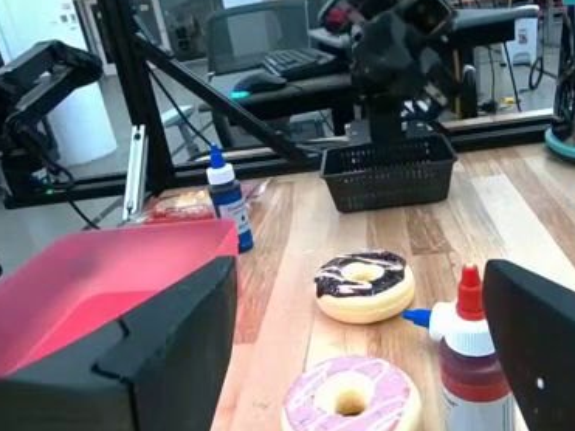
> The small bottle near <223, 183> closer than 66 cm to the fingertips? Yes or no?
Yes
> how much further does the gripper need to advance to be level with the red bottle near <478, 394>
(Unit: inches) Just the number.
3.0
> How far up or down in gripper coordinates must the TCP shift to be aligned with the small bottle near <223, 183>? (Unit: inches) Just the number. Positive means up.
-4.7
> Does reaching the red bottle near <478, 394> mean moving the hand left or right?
right
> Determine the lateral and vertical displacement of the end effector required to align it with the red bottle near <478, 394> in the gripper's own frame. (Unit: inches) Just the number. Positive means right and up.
2.3, -4.0
